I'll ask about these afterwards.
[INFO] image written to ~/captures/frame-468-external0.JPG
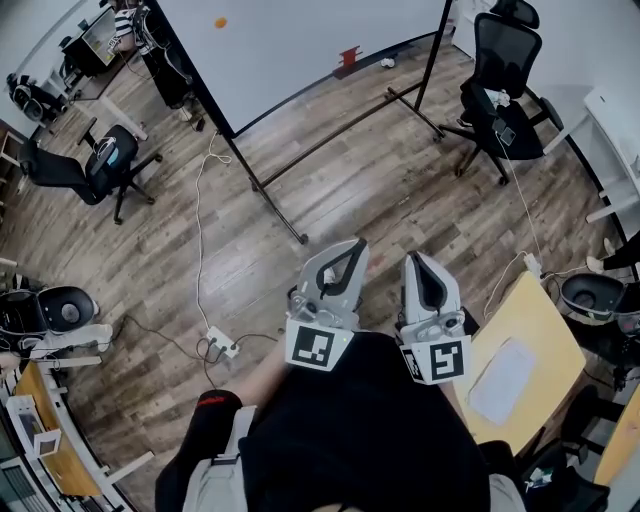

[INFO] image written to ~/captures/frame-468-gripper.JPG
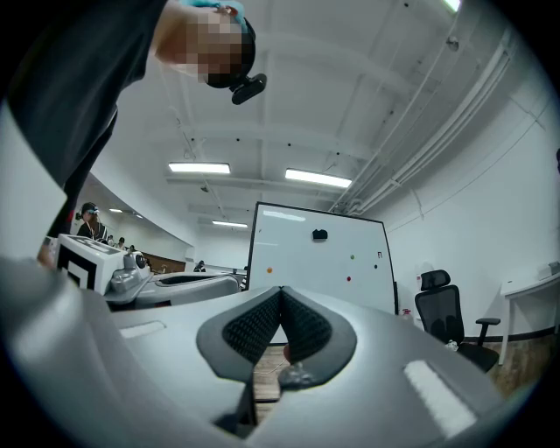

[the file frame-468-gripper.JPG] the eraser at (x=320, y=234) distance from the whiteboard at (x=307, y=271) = 27 cm.
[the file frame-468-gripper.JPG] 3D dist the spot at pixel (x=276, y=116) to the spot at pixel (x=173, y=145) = 247 cm.
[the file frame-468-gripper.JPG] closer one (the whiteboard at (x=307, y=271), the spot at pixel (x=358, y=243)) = The whiteboard at (x=307, y=271).
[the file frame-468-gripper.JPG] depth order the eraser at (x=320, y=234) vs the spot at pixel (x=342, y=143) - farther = The spot at pixel (x=342, y=143).
